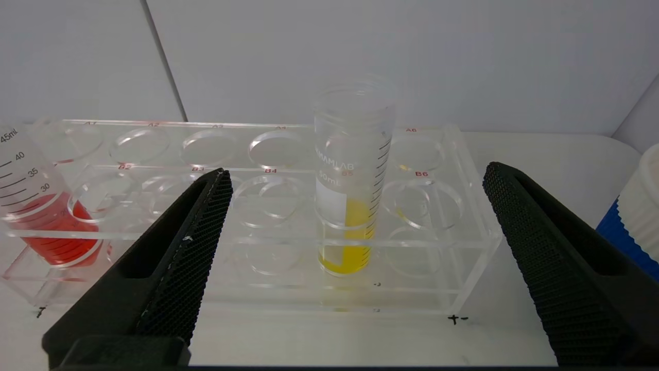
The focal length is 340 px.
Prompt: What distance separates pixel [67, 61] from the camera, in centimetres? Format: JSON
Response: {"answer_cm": 27.2}

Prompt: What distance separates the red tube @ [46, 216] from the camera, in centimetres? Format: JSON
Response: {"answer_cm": 15.5}

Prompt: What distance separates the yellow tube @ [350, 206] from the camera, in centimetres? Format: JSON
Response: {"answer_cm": 13.4}

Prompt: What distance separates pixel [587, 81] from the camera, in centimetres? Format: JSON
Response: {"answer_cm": 27.7}

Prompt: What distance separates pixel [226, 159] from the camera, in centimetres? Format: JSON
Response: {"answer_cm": 18.2}

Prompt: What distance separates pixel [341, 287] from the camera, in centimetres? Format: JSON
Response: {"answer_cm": 19.2}

